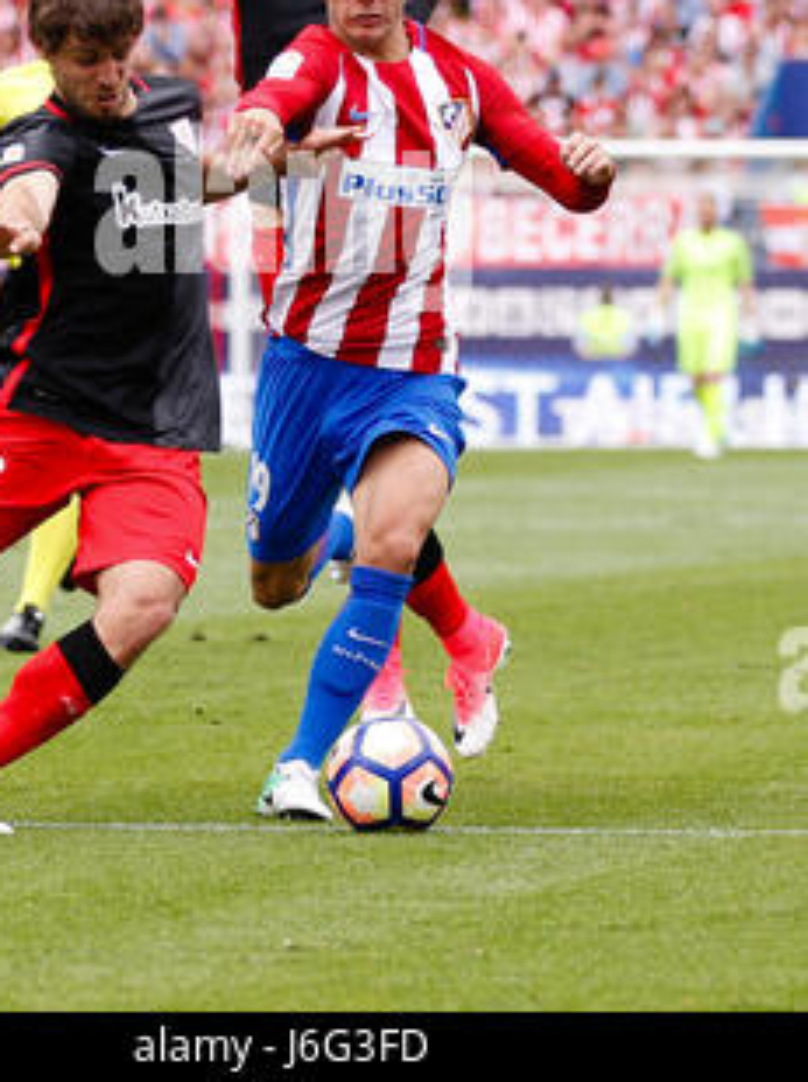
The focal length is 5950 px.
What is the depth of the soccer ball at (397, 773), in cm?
1440.6
